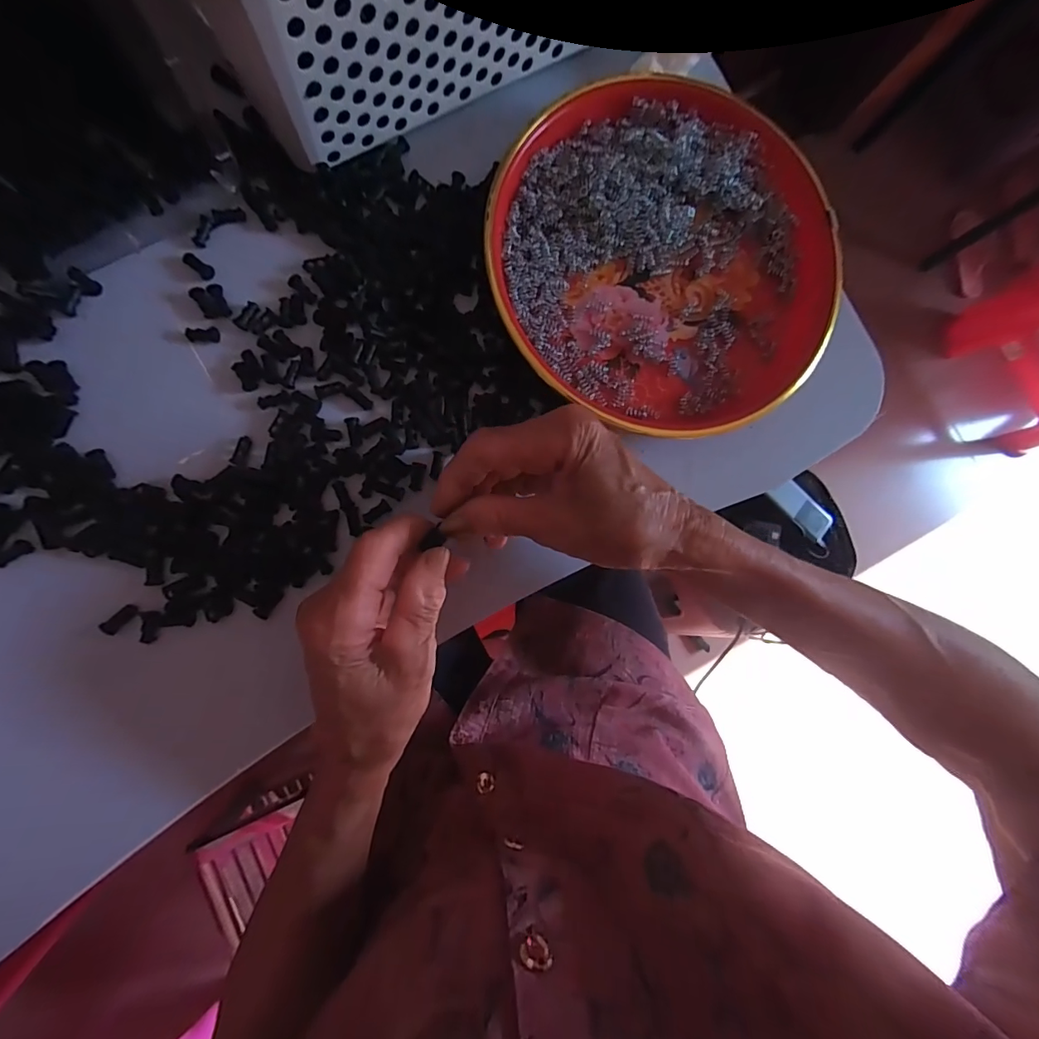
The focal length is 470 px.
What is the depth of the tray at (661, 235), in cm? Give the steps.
Opposite edges: (661, 73), (661, 438)
Real span: about 22.7 cm
Span in pixels = 438 - 73 = 365 px
Distance from the camera = focal length * real span / span in pixels = 470 * 22.7 / 365 = 29.2 cm
